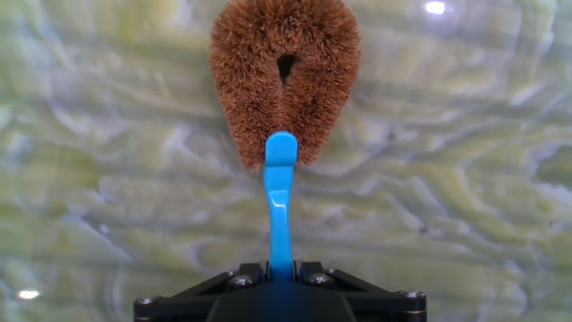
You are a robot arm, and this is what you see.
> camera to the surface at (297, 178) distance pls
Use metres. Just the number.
0.277
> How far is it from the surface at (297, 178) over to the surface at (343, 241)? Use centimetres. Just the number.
6.6
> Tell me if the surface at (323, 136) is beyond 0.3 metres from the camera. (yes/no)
No.
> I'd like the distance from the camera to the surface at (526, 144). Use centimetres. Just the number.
27.6
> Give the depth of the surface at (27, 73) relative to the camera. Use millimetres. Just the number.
236
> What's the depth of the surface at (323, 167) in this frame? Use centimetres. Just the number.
27.5
